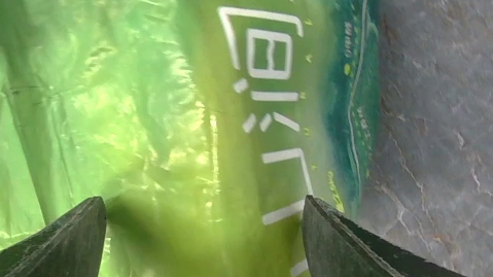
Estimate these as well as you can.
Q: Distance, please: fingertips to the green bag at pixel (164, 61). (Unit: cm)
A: The green bag at pixel (164, 61) is 5.0 cm away.
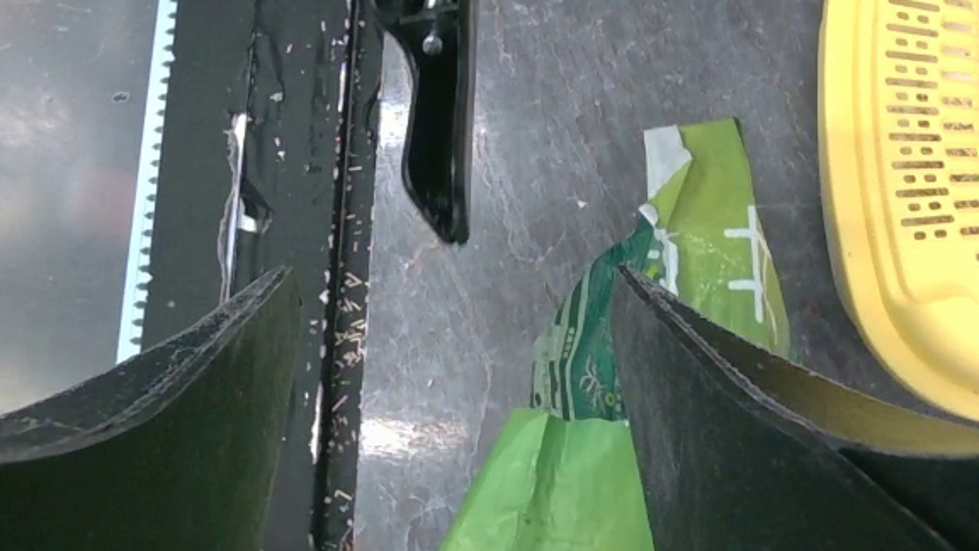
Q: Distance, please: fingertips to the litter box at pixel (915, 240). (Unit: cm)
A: The litter box at pixel (915, 240) is 26.9 cm away.
